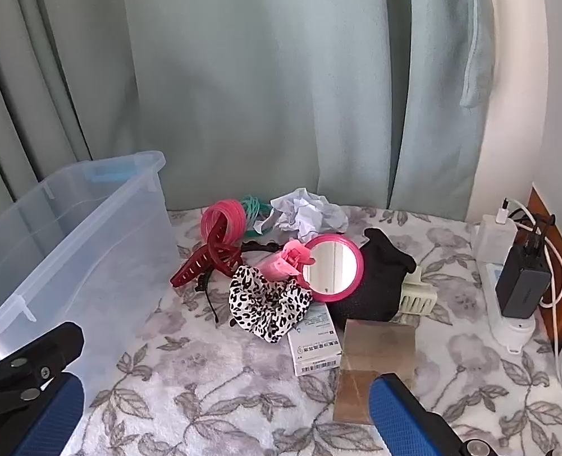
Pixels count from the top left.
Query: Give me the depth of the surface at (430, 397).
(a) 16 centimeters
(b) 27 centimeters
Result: (b)
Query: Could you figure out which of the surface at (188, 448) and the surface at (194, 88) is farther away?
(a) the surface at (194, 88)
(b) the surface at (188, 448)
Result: (a)
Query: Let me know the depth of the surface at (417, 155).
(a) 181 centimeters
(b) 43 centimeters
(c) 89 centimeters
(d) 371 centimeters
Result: (b)
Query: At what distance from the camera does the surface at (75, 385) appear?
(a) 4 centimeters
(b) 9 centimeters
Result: (b)
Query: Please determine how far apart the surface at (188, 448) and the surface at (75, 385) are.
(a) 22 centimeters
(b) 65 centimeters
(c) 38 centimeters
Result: (a)
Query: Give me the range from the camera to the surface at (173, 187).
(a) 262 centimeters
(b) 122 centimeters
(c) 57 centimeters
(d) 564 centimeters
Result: (c)
